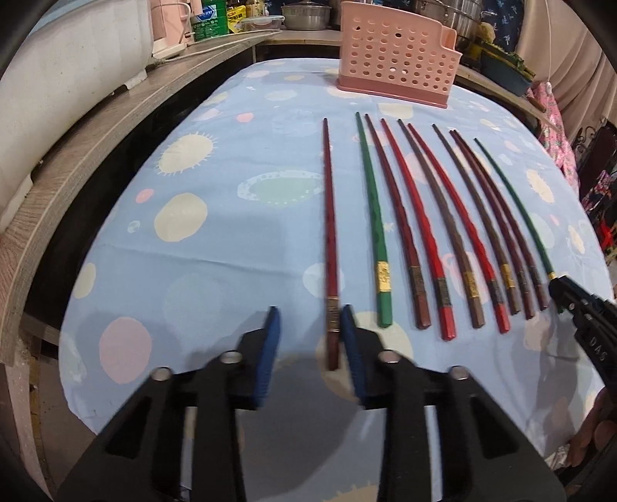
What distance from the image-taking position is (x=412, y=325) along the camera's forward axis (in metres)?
0.124

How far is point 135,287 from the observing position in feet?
0.434

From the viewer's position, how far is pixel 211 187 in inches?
7.04

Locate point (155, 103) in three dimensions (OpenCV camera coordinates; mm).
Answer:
(-172, -163, 185)

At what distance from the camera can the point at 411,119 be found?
24.6 centimetres

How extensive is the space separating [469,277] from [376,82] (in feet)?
0.977

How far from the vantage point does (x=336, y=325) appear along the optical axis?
12.4cm

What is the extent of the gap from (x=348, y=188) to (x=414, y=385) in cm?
14.8

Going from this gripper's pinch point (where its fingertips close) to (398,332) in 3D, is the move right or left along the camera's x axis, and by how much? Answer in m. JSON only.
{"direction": "right", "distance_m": 0.050}

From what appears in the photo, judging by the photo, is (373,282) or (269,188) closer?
(373,282)

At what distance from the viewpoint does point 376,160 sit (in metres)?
0.197

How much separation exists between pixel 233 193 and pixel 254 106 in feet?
0.521

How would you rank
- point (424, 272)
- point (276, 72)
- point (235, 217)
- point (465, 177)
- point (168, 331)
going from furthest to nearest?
point (276, 72) > point (465, 177) > point (235, 217) > point (424, 272) > point (168, 331)

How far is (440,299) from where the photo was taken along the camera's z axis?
0.128 m

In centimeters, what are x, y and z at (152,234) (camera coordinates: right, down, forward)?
(-12.2, -1.2, 15.5)

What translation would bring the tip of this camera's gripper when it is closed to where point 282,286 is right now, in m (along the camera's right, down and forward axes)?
(-0.016, -0.014, 0.006)

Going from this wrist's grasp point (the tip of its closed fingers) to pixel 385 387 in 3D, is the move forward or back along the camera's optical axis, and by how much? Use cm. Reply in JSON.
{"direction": "back", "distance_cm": 6.4}

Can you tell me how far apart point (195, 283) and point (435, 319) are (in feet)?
0.490

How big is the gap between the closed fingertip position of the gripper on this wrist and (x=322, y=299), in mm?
11

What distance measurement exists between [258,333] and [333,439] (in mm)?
69

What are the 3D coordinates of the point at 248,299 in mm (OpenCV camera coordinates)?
(-35, 29, 132)

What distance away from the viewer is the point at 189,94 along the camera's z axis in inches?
10.34

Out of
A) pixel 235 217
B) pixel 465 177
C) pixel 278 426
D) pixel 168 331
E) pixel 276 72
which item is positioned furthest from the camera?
pixel 276 72

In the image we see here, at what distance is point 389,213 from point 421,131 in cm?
14.8

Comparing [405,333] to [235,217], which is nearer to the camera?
[405,333]

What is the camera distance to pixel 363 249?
150mm

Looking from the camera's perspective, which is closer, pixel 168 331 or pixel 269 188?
pixel 168 331
